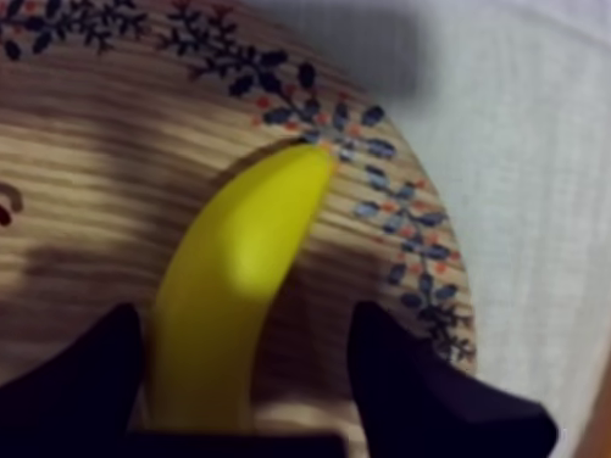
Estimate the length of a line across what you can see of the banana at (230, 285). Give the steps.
Real size ≈ 2.8 cm
Opposite edges: (170, 266), (272, 299)
Size in the image = √((272 − 170)² + (299 − 266)²) = 107 px
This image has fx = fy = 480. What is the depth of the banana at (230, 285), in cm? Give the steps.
Depth = focal length × real size ÷ size in the image = 480 × 2.8 ÷ 107 = 12.6 cm
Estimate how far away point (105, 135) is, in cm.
13.2
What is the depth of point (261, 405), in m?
0.150
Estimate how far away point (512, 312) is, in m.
0.161
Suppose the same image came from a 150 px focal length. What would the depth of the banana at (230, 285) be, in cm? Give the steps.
Depth = focal length × real size ÷ size in the image = 150 × 2.8 ÷ 107 = 3.9 cm
